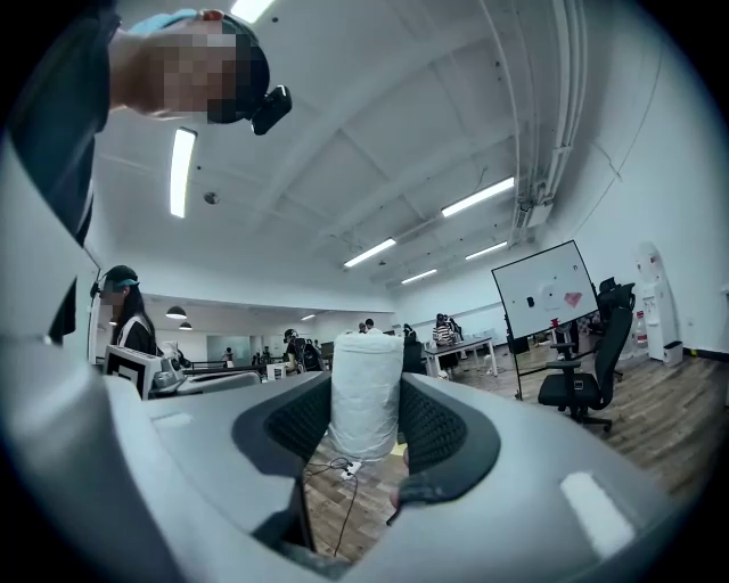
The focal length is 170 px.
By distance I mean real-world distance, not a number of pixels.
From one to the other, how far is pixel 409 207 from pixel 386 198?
68.9cm

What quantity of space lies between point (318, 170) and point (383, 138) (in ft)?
3.573

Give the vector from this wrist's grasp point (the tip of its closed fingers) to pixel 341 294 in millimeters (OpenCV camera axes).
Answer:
(-717, 131, 4703)

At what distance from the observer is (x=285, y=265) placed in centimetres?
376.2

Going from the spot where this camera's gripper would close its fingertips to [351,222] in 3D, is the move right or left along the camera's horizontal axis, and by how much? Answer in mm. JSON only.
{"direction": "left", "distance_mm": 297}

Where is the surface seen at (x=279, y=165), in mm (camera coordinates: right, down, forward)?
(-1306, -1836, 2089)

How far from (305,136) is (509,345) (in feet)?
19.009

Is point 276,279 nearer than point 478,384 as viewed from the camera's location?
No

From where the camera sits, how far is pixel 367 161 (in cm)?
229.7

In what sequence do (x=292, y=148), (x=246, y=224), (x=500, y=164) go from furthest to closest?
1. (x=246, y=224)
2. (x=500, y=164)
3. (x=292, y=148)

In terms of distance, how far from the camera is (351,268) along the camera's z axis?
5.283m

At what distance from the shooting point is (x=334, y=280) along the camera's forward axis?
4.786 m

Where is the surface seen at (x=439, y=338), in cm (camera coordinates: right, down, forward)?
(159.1, 112.1, 352.2)

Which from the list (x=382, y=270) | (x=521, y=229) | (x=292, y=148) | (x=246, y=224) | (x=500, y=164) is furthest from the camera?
(x=382, y=270)

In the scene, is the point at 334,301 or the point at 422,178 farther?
the point at 334,301

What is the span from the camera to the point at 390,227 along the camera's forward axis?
3.781 m

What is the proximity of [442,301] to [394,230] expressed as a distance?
3.113 metres

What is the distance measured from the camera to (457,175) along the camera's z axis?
2509mm

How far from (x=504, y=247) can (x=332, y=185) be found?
508.1 cm

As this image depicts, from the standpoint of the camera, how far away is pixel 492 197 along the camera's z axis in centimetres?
270.6

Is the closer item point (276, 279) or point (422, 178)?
point (422, 178)

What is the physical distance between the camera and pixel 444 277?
5586mm

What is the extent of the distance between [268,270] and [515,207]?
5145 millimetres

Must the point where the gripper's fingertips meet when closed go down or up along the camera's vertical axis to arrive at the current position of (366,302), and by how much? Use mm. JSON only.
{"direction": "down", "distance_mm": 415}

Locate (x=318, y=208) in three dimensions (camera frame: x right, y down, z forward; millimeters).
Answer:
(-934, -1528, 3079)

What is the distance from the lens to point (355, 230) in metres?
3.759

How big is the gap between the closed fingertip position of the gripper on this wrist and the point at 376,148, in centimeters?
288.7
